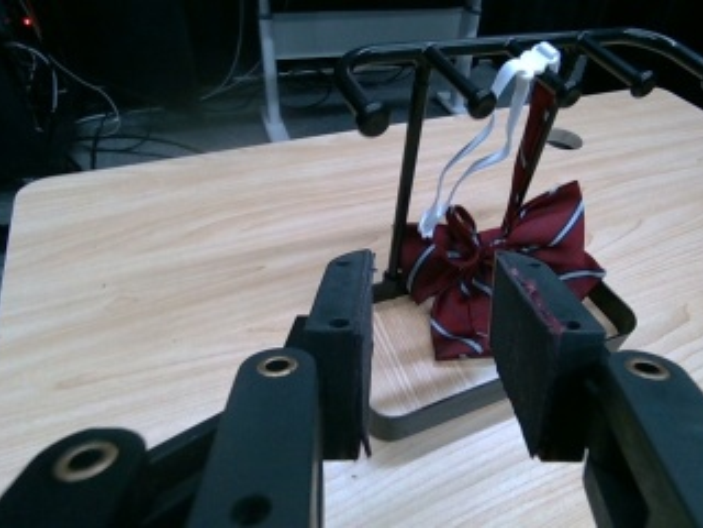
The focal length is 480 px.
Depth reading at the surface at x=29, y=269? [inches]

14.6 inches

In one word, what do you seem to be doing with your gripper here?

Grasping

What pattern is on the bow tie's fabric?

It has thin, pale diagonal stripes.

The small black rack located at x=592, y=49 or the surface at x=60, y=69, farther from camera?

the surface at x=60, y=69

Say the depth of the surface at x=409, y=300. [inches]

13.6 inches

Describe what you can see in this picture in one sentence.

Two black gripper jaws reach toward a dark red bow tie and a white ribbon-like strap on a black rack with pegs, which stands on a light wooden table.

